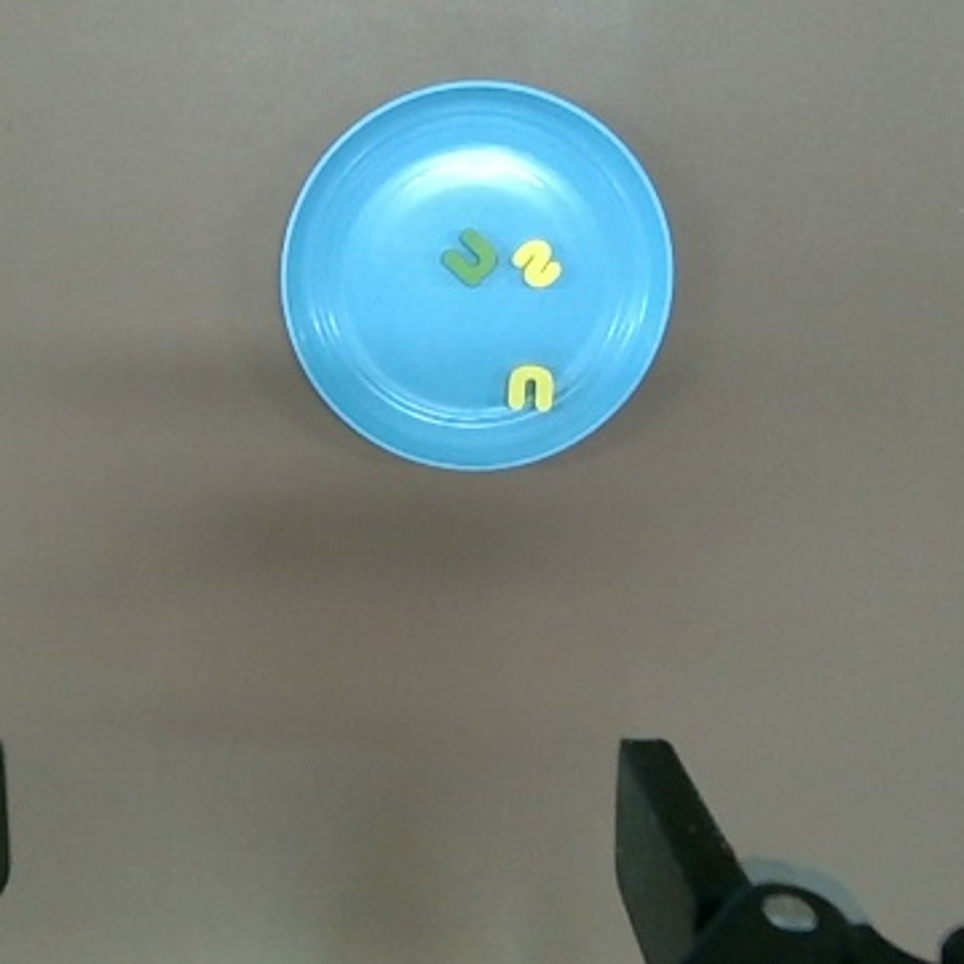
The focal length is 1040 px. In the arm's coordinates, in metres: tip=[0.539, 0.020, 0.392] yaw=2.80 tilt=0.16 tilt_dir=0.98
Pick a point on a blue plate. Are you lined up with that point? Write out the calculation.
Blue plate: pixel (475, 250)
Going straight down, the gripper lands at: (389, 309)
Error right in the picture ≈ 0.046 m
Error up in the picture ≈ 0.030 m
Picture right, in the arm's axes = (cos(yaw), sin(yaw)) = (cos(2.80), sin(2.80)) = (-0.942, 0.335)
Picture up, in the arm's axes = (-sin(yaw), cos(yaw)) = (-0.335, -0.942)
Move = error right × picture right + error up × picture up = 0.046 × (-0.942, 0.335) + 0.030 × (-0.335, -0.942) = (-0.053, -0.013) m
Goal = tip + move = (0.539, 0.020) + (-0.053, -0.013) = (0.486, 0.007) m
Distance to move = √((-0.053)² + (-0.013)²) = 0.055 m
Lined up (within 0.02 m)? 0.055 ≥ 0.02, so no
